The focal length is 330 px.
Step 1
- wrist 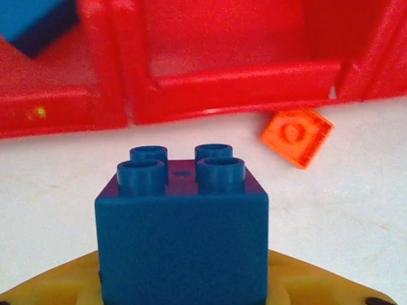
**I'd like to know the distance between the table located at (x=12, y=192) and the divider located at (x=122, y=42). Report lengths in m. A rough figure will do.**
0.12

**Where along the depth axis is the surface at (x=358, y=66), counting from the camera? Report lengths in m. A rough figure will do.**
0.16

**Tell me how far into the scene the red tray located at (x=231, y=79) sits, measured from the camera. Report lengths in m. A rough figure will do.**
0.16

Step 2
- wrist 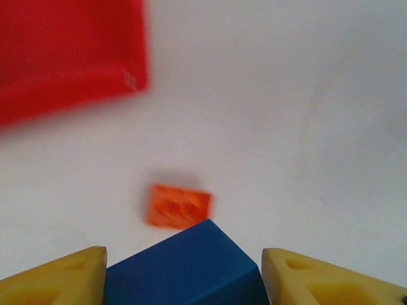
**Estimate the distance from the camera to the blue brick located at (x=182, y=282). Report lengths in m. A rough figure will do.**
0.08

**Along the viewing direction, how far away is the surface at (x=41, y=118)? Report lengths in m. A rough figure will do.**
0.25

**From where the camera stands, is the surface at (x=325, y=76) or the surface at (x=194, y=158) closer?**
surface at (x=194, y=158)

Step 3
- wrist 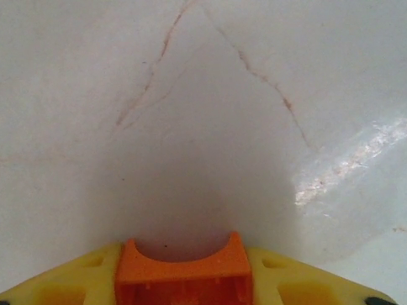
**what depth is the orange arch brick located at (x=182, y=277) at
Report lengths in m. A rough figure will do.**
0.07

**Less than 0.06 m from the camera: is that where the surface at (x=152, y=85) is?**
no

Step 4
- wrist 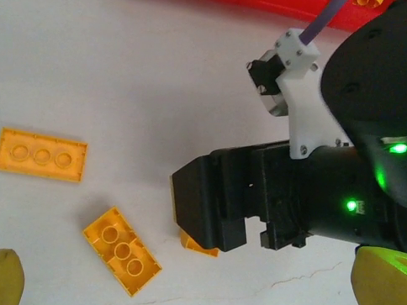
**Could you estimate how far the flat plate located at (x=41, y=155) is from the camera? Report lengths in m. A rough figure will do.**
0.24

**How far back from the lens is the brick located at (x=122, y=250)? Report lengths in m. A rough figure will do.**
0.25

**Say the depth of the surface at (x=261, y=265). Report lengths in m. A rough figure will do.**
0.33

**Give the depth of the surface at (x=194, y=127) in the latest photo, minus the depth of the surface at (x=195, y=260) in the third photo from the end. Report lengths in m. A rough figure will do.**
0.22

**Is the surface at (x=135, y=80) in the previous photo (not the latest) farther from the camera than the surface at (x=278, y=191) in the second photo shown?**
no

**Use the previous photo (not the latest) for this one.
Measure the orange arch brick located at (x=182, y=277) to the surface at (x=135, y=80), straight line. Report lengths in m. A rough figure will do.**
0.05

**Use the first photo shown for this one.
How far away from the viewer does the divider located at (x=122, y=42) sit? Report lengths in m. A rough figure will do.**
0.13

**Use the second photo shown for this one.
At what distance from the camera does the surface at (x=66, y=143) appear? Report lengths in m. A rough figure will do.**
0.25

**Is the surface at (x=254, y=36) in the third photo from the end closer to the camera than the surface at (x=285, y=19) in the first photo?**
no

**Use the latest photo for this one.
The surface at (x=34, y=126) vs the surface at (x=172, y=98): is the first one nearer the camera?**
yes

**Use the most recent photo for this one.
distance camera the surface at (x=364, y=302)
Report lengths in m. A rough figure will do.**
0.09

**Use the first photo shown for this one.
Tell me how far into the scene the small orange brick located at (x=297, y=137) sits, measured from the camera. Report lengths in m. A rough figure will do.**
0.20

